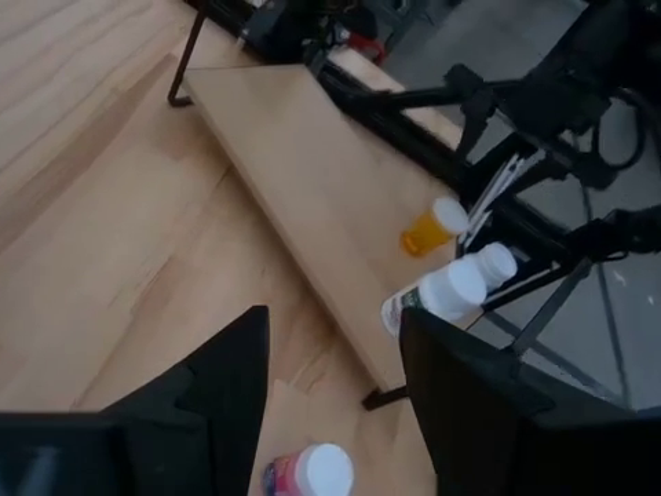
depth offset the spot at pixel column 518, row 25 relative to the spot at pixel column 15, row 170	4054 millimetres.
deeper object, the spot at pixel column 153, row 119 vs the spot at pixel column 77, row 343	The spot at pixel column 153, row 119.
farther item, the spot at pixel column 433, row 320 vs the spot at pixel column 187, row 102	The spot at pixel column 187, row 102.
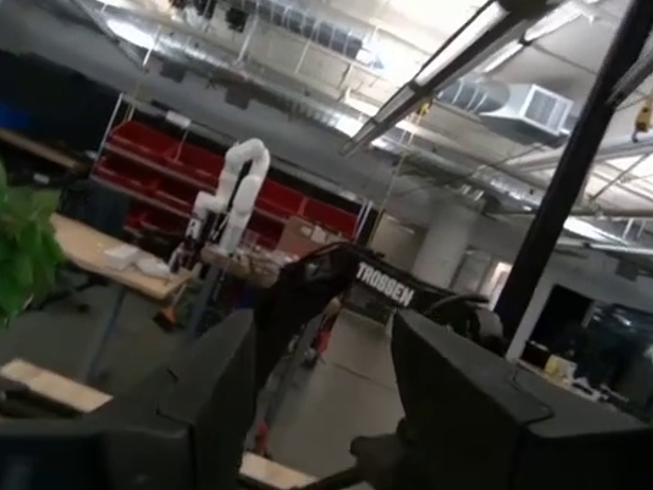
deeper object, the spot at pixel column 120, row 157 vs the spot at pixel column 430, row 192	The spot at pixel column 430, row 192.
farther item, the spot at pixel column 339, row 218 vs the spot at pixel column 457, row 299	The spot at pixel column 339, row 218.
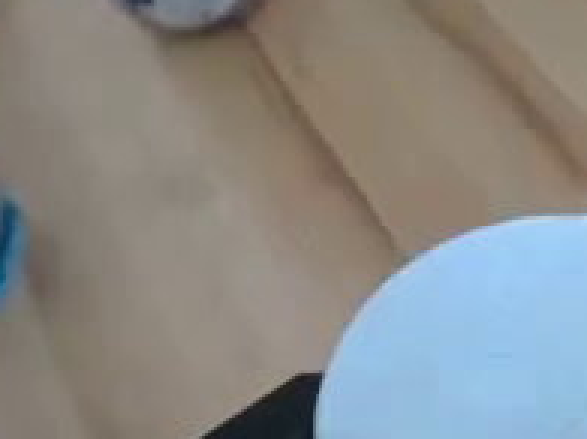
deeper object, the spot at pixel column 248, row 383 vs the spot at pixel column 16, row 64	The spot at pixel column 16, row 64.
